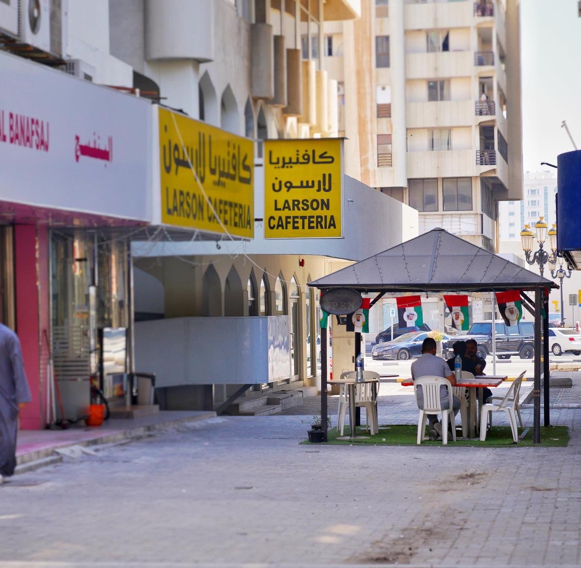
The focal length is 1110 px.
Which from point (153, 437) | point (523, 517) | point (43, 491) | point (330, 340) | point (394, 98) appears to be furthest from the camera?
point (394, 98)

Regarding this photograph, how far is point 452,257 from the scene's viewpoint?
52.2 ft

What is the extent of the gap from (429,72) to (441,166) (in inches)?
216

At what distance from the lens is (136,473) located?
39.5 ft

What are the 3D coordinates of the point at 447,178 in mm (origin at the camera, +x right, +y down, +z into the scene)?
(9034, -6077, 63844)

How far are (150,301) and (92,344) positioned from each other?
3.29 m

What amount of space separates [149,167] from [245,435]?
14.7ft

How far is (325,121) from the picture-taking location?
30500 mm

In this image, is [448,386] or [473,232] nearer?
[448,386]

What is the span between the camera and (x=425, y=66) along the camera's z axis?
63781mm

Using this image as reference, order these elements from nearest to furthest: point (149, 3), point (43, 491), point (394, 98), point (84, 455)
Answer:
point (43, 491) < point (84, 455) < point (149, 3) < point (394, 98)

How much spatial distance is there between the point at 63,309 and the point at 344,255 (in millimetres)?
8349

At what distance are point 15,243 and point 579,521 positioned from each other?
29.7 ft

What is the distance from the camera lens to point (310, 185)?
18844mm

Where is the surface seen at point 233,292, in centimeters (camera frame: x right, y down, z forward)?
(-114, 17, 2212)

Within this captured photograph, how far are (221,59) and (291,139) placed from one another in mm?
4023

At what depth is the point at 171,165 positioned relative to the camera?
579 inches

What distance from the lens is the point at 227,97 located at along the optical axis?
22.7 m

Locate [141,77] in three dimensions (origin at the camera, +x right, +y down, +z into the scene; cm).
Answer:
(-273, -377, 2025)

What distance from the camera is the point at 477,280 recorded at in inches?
600

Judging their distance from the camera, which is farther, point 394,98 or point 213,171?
point 394,98

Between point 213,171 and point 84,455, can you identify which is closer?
point 84,455

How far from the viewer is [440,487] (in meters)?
11.0
